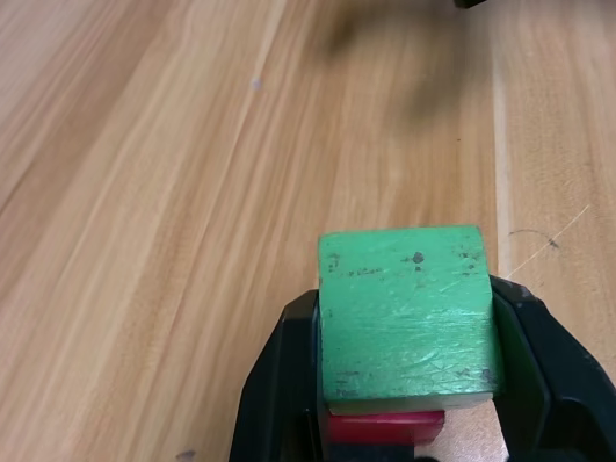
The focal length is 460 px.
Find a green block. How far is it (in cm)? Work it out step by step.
Location: (405, 317)
Endpoints: (403, 228), (413, 410)
Size in the image = √((413 - 403)² + (410 - 228)²) = 182 px
True size ≈ 4.7 cm
Distance from the camera = focal length × true size / size in the image = 460 × 4.7 / 182 = 11.9 cm
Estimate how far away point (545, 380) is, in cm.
8.5
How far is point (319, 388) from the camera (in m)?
0.094
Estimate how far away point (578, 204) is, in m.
0.227
